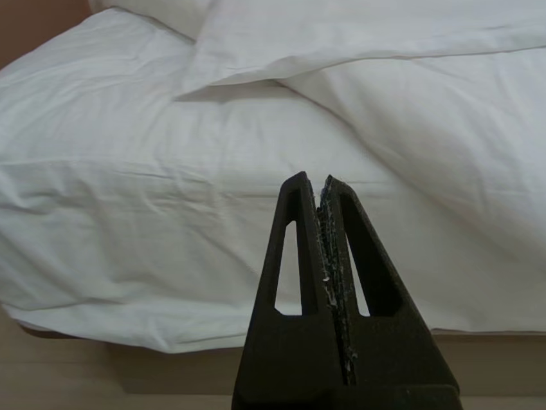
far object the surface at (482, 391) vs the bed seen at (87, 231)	surface at (482, 391)
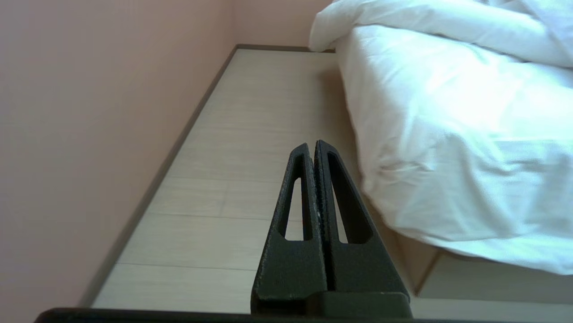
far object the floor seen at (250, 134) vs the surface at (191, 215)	floor seen at (250, 134)
